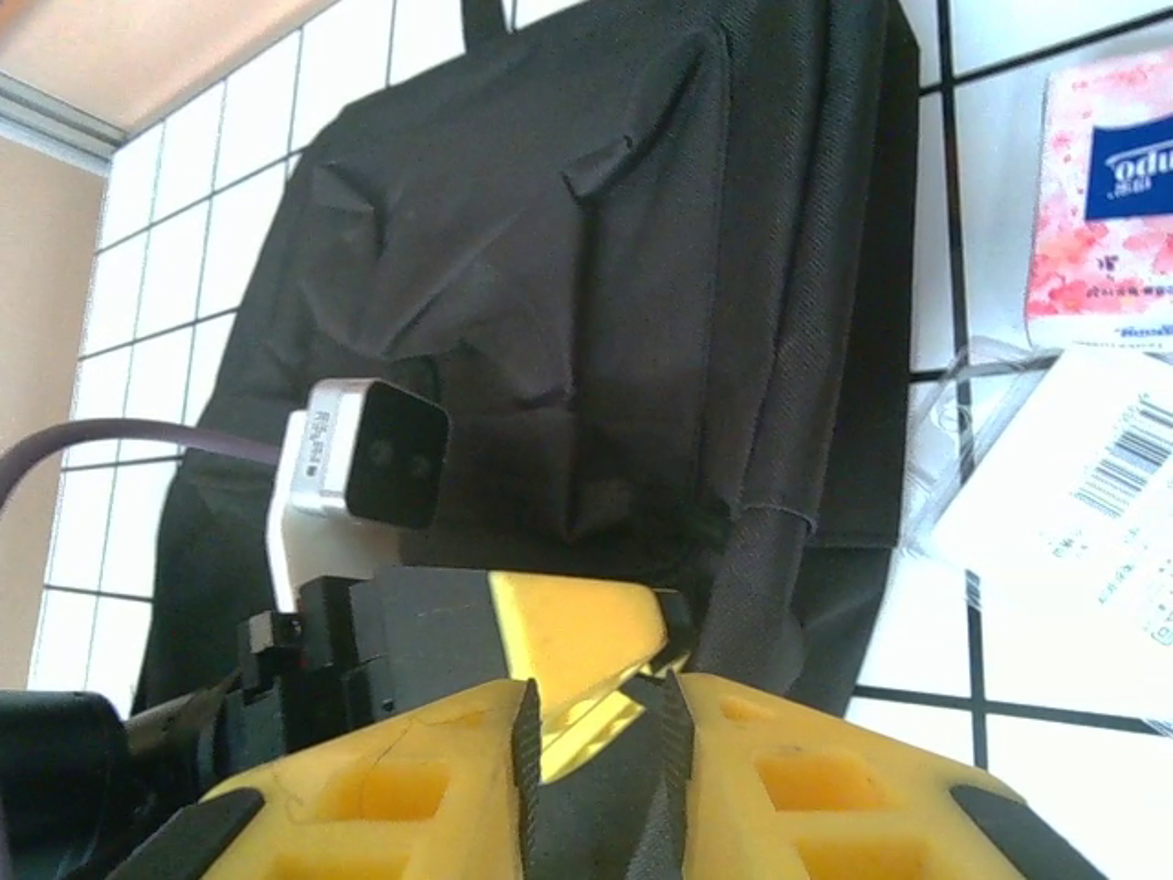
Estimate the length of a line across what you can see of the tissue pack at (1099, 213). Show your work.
True size ≈ 7.6 cm
Edge pixels: (1099, 63), (1099, 345)
Apparent size = 345 − 63 = 282 px
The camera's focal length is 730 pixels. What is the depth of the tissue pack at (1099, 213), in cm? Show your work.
Distance from the camera = focal length × true size ÷ apparent size = 730 × 7.6 ÷ 282 = 19.7 cm
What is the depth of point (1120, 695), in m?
0.191
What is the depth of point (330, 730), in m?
0.171
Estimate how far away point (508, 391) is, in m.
0.265
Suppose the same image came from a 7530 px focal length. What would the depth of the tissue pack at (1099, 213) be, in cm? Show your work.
Distance from the camera = focal length × true size ÷ apparent size = 7530 × 7.6 ÷ 282 = 202.9 cm
